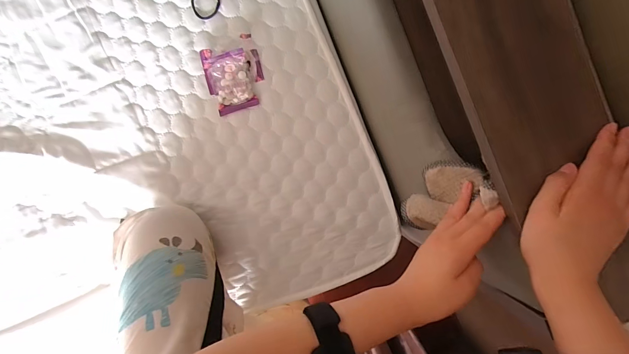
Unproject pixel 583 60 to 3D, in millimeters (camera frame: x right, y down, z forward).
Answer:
(251, -109, 291)

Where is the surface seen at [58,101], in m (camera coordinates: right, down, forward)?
(-0.419, -0.124, 0.508)

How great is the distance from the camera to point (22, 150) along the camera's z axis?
49.6 cm

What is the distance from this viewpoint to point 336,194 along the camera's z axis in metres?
0.545

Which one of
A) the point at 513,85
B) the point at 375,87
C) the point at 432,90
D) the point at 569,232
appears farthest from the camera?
the point at 375,87

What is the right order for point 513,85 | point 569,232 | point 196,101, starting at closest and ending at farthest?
point 569,232
point 513,85
point 196,101

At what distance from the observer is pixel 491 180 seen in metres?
0.306

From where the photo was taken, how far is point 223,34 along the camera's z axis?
51.8 centimetres

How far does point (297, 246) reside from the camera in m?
0.545

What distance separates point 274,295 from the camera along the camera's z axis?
0.548m

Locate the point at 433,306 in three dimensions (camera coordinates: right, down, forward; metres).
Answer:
(0.109, 0.119, 0.285)

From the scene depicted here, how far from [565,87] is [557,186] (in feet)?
0.312

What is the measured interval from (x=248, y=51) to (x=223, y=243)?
1.072 ft

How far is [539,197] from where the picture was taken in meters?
0.280

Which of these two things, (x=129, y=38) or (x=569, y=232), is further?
(x=129, y=38)

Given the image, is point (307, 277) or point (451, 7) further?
point (307, 277)

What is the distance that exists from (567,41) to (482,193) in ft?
0.518

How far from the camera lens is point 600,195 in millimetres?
269

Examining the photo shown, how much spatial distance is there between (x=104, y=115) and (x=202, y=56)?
0.190m

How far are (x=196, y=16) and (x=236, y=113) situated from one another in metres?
0.172

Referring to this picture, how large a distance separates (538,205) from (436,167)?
120 millimetres

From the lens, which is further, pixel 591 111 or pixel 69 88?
pixel 69 88

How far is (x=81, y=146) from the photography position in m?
0.507
